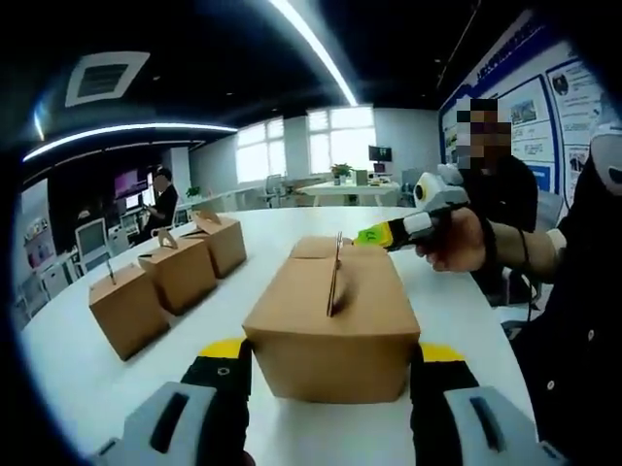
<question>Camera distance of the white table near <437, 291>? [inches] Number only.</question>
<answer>10.0</answer>
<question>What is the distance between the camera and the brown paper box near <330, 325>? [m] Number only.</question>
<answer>0.099</answer>
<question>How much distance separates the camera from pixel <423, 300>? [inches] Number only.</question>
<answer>9.5</answer>
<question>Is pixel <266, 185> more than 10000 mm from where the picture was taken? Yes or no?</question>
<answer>no</answer>
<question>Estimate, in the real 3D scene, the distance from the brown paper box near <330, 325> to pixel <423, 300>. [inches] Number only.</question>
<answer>7.5</answer>
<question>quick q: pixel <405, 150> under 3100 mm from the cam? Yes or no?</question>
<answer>no</answer>
